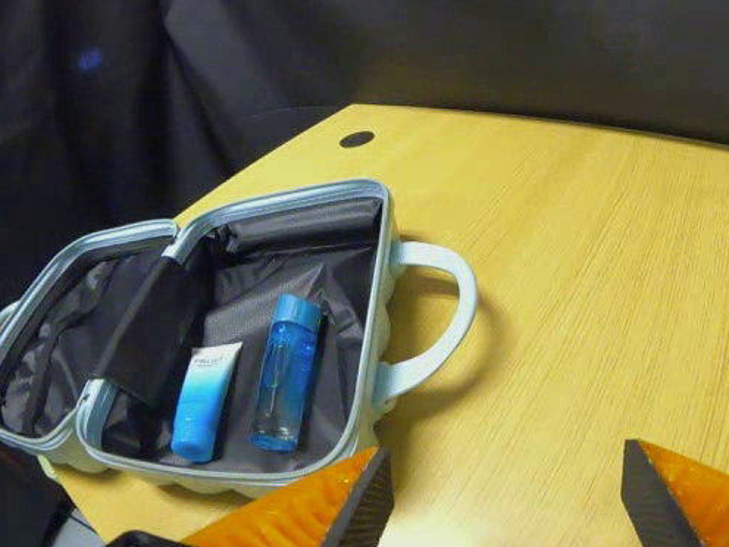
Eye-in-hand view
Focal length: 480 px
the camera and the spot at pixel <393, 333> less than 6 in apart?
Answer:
no
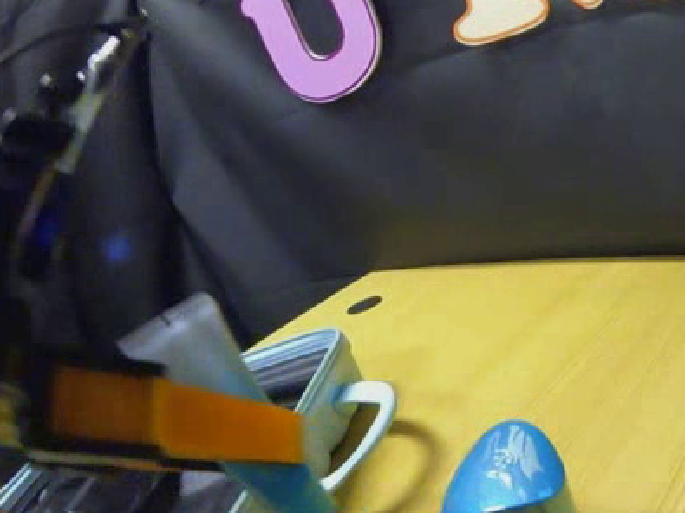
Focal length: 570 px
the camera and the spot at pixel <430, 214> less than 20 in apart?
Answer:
no
